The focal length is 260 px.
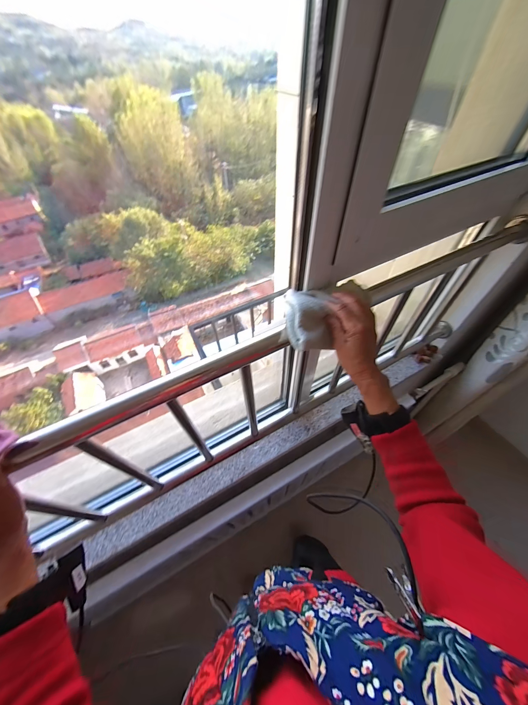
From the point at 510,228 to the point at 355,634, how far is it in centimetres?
83.7

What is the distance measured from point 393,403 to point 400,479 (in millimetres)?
115

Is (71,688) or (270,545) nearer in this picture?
(71,688)

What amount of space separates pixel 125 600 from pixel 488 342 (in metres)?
1.686

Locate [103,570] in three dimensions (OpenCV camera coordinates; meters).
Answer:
(-0.402, 0.544, 0.641)

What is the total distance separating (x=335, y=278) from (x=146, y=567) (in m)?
0.870

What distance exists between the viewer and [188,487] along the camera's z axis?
722 mm

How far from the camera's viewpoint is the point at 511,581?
0.740 ft

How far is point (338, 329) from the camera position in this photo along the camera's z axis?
40.8cm

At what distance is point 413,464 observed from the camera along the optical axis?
378mm

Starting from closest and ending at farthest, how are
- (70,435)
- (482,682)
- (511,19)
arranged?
1. (482,682)
2. (70,435)
3. (511,19)

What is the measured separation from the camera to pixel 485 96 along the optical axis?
589 mm

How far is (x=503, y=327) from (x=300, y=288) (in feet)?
2.731

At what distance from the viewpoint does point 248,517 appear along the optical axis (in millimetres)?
1111

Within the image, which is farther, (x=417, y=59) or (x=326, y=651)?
(x=417, y=59)

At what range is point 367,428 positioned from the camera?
0.402 meters

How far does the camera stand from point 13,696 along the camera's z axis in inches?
9.88

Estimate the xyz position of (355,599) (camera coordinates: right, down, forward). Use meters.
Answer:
(0.094, 0.255, 0.265)

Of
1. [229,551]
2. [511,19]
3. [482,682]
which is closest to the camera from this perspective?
[482,682]

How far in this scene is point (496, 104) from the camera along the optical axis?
0.586 meters

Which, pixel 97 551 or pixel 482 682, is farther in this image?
pixel 97 551

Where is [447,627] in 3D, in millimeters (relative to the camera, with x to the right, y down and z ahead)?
(139, 208, 194)

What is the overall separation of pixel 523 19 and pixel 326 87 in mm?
642
